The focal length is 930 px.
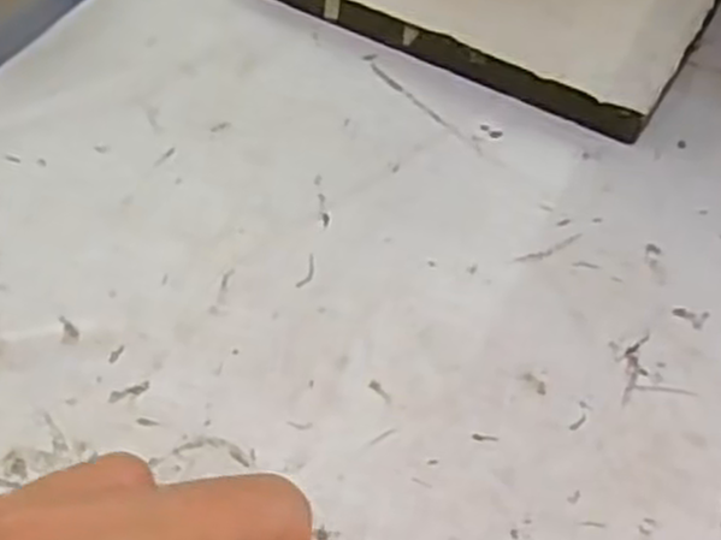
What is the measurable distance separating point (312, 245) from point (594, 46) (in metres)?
0.24

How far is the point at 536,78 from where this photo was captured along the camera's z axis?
0.61m

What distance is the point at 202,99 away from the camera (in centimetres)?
61.1

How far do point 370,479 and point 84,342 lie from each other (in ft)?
0.55

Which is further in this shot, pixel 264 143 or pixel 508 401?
pixel 264 143

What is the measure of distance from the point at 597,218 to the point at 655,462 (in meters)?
0.17

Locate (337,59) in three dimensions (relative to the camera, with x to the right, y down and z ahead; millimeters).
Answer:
(-15, -139, 641)

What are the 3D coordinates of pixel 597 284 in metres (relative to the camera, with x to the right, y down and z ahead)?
(0.135, 0.009, 0.527)

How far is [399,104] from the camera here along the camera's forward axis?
0.62 metres

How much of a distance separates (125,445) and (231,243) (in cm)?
13.8

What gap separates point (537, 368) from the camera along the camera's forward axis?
48.7 centimetres

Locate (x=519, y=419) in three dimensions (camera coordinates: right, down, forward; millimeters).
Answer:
(81, 77, 467)

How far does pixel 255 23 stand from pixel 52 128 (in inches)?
6.31

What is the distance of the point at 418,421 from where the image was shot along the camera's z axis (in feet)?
1.52

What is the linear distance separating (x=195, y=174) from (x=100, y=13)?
0.17 m

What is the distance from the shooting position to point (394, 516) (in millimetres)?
429

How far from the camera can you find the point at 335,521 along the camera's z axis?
426 mm

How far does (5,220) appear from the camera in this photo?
53.8 centimetres

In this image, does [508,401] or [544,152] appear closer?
[508,401]

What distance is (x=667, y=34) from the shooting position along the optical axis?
24.94 inches
